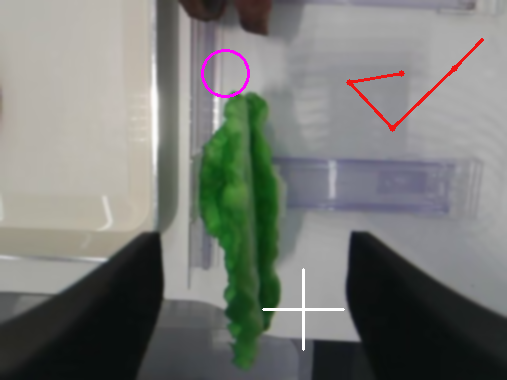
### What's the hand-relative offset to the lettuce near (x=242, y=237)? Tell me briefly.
Estimate: 0.4 cm left, 0.4 cm up and 0.5 cm forward.

